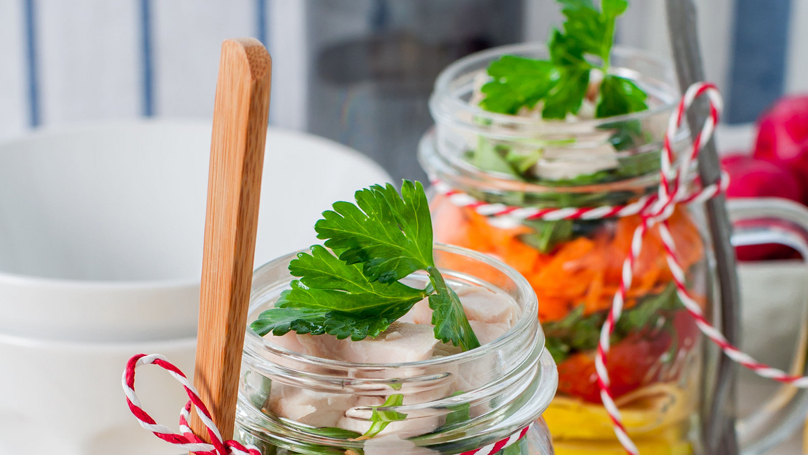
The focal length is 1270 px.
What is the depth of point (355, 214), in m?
0.33
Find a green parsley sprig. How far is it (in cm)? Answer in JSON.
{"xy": [368, 272], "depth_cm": 32.7}
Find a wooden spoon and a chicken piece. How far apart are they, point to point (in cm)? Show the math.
Wooden spoon: pixel (229, 225), depth ≈ 29.1 cm
Chicken piece: pixel (380, 345), depth ≈ 31.3 cm
Gap across the image ≈ 4.5 cm
Depth gap = 31.3 - 29.1 = 2.2 cm
Straight-line distance = sqrt(gap across the image^2 + depth gap^2) = sqrt(4.5^2 + 2.2^2) = 5.0 cm
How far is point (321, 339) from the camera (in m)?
0.32
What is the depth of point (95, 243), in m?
0.49
